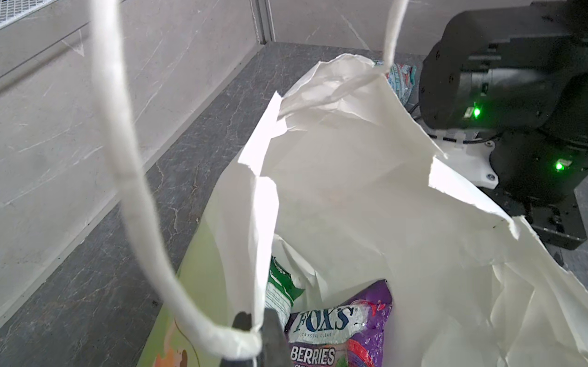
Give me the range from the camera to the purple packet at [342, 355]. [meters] I'd say 0.261 meters.
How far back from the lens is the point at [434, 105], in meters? It's 0.230 meters away.
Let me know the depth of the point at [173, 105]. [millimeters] Maybe 583 millimeters.
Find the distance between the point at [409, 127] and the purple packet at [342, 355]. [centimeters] Best guess: 17.5 centimeters.
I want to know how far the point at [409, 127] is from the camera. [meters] Its depth is about 0.186 meters.
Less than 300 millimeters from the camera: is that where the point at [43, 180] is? no
